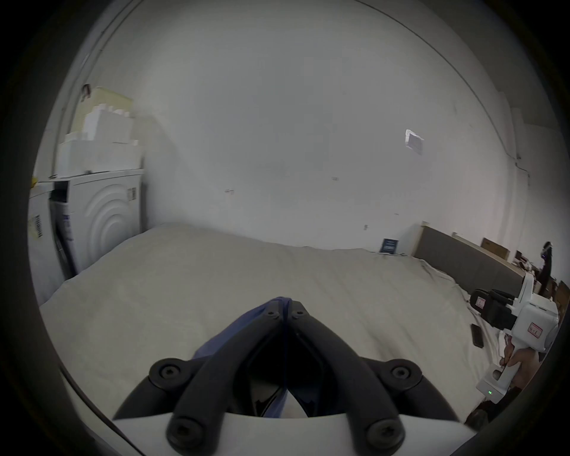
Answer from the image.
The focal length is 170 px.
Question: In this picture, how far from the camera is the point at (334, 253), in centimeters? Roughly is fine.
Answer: 102cm.

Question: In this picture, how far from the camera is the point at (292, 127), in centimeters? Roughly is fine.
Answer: 88cm.

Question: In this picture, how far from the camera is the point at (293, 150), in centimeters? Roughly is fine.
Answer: 93cm.

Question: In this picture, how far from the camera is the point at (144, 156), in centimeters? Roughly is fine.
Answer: 79cm.

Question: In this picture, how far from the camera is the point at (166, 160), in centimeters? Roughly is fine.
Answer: 83cm.

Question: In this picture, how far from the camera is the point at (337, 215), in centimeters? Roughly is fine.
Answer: 109cm.

